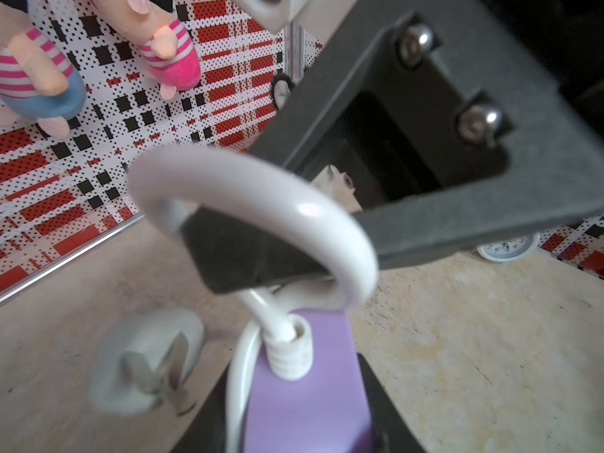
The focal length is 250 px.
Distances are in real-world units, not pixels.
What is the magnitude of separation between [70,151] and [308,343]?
0.51 meters

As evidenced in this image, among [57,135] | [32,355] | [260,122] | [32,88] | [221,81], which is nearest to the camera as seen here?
[32,88]

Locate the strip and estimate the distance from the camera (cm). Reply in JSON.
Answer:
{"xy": [305, 395], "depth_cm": 6.7}

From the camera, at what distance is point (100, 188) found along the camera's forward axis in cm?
45.5

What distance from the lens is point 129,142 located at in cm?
45.7

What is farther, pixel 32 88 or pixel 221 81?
pixel 221 81

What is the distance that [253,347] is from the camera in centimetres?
7.2

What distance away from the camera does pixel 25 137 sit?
0.34m

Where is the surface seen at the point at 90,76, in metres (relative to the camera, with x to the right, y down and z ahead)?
(-0.316, -0.210, 0.369)

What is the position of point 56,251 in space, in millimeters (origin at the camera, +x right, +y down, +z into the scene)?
(-435, 41, 438)

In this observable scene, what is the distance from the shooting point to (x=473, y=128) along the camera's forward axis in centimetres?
5.4

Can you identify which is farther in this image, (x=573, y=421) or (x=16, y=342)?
(x=16, y=342)

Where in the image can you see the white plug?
(148,356)

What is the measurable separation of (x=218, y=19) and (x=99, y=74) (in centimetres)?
23.0

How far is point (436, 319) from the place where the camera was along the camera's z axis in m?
0.37

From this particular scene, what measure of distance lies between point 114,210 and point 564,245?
880 mm

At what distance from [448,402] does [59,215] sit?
2.078 feet

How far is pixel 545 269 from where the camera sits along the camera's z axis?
0.44 m

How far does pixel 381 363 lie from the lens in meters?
0.33
